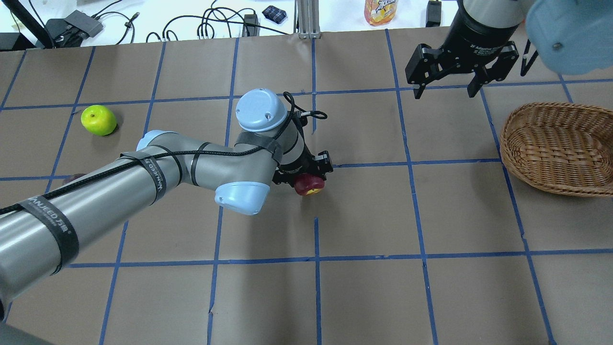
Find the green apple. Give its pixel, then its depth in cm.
(97, 120), 90.5 cm
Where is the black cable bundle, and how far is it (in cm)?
(222, 17), 122.7 cm
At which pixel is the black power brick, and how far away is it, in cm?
(250, 18), 120.9 cm
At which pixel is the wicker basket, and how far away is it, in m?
(562, 147), 0.849 m
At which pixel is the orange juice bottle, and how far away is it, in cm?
(377, 12), 114.0 cm
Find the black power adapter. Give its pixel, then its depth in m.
(433, 15), 1.130 m
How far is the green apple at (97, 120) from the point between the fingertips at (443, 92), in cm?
86.6
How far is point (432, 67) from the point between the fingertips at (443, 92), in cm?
7.6
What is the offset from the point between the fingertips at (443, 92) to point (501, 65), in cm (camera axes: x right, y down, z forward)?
5.8, -2.3, -7.0
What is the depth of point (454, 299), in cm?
73.6
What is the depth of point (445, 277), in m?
0.750
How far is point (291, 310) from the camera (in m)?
0.740
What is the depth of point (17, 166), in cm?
94.1
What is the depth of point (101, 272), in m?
0.800
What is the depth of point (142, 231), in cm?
83.4
